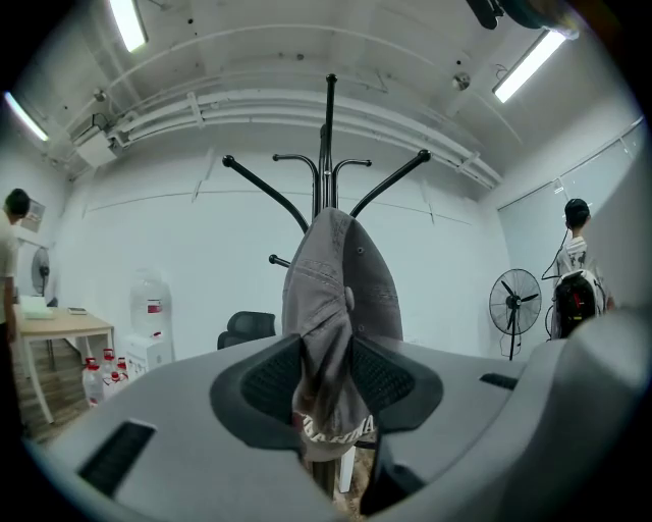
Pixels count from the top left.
Between the spot at x=183, y=258 and the spot at x=455, y=180, the greater distance from the camera belongs to the spot at x=455, y=180.
Measured from the camera, the spot at x=448, y=195 is 178 centimetres away.
As the crow flies, the spot at x=183, y=258 to the spot at x=274, y=315 is 98 centimetres.
The distance from the spot at x=411, y=123 to the spot at x=434, y=185 is 102 centimetres.
